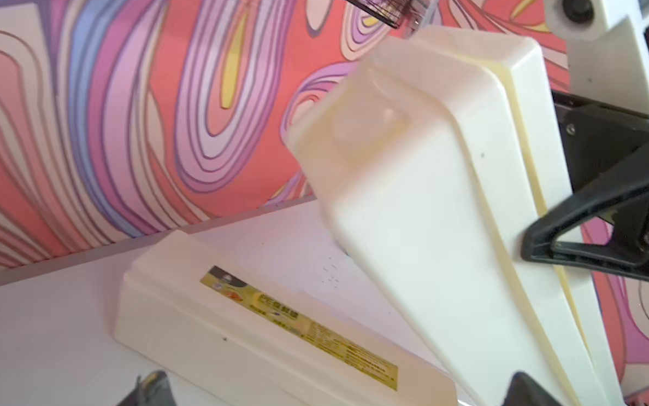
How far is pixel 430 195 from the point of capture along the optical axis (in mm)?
146

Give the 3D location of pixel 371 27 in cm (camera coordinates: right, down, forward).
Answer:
(9.5, -33.0, 71.7)

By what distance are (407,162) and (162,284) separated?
27.9 cm

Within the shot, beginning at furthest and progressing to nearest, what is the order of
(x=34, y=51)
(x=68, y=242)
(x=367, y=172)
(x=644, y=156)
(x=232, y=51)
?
(x=232, y=51) > (x=68, y=242) > (x=34, y=51) > (x=644, y=156) > (x=367, y=172)

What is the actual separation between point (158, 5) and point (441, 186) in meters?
0.38

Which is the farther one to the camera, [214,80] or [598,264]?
[214,80]

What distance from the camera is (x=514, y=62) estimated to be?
140 millimetres

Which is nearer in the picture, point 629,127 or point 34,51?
point 629,127

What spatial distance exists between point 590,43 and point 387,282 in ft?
0.56

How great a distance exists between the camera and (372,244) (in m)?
0.14

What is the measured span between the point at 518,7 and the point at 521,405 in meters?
0.81

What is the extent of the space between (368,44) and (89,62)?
525 millimetres

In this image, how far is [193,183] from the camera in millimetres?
563

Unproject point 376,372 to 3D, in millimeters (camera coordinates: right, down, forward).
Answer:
(49, 149, 354)

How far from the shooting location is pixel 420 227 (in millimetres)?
151

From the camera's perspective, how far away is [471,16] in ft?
2.46

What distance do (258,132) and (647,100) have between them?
0.52 m

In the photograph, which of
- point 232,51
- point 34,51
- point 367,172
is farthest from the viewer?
point 232,51

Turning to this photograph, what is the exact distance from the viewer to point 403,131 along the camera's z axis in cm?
14.0

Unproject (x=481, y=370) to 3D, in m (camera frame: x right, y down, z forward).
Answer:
(0.090, 0.089, 0.212)

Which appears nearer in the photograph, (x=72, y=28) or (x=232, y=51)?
(x=72, y=28)

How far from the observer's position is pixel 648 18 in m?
0.17

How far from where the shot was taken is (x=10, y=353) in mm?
325
